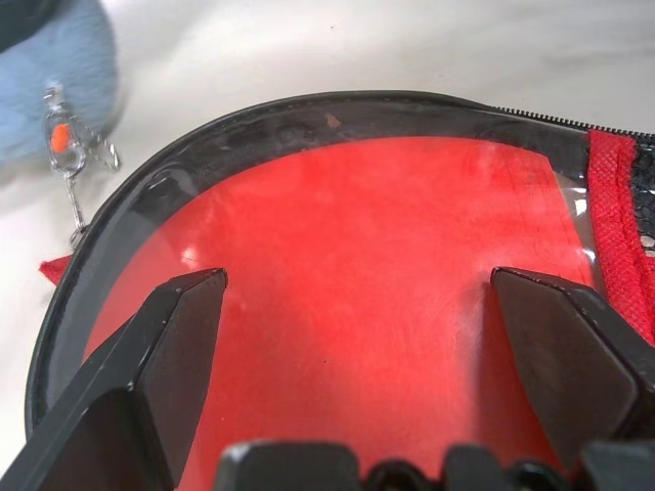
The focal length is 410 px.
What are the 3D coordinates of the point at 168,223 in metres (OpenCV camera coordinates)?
(-0.051, -0.008, 0.129)

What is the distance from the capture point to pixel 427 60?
174mm

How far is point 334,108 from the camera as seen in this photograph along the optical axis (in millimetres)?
144

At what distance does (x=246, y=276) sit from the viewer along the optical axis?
117 millimetres

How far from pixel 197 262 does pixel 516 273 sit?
87mm

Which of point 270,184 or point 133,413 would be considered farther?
point 270,184

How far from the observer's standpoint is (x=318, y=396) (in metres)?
0.100

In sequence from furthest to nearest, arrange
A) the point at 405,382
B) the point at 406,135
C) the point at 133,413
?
the point at 406,135 > the point at 405,382 > the point at 133,413

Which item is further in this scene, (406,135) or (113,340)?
(406,135)

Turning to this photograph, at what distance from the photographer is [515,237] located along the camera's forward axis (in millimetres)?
110

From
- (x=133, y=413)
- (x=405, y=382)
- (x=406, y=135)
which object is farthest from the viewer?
(x=406, y=135)

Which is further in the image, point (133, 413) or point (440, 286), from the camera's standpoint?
point (440, 286)

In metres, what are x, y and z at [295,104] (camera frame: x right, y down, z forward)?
(-0.012, -0.052, 0.146)

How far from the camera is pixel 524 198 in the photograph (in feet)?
0.382

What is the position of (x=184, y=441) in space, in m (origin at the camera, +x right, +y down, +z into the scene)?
(-0.026, 0.036, 0.074)

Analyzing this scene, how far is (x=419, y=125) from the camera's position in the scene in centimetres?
13.8

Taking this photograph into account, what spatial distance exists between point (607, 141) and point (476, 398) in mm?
87

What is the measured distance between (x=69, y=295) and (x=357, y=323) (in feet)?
0.281

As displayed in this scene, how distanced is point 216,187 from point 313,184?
0.033 metres

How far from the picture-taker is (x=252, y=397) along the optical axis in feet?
0.331

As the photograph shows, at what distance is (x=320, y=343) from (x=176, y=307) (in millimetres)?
44

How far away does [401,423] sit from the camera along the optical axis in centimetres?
9.5
